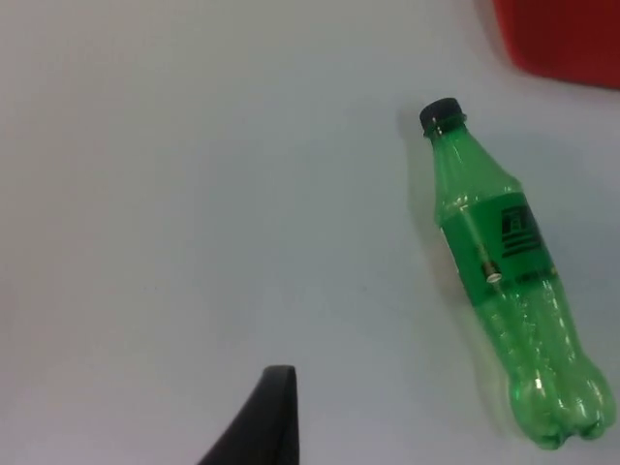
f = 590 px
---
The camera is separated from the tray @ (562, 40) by 19.7 in.
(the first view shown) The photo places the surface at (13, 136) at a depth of 16.0 in.
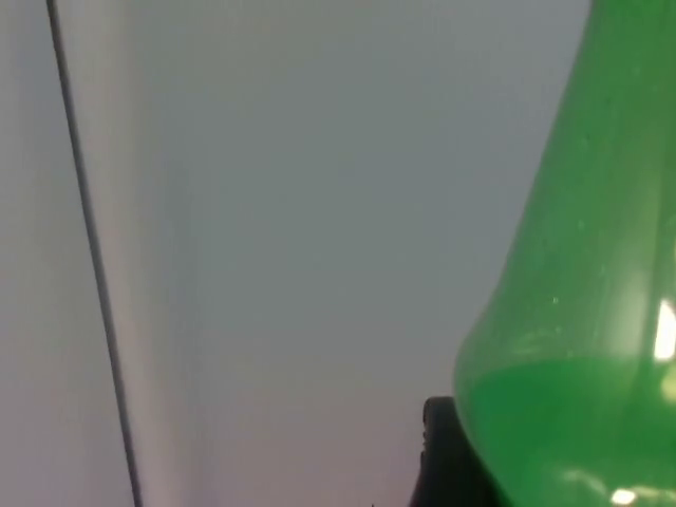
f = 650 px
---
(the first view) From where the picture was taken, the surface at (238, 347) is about 15.2 in away.
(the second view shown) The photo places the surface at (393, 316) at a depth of 10.8 in.
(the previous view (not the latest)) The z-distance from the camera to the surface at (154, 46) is 17.5 in.
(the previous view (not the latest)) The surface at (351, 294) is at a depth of 16.2 in.
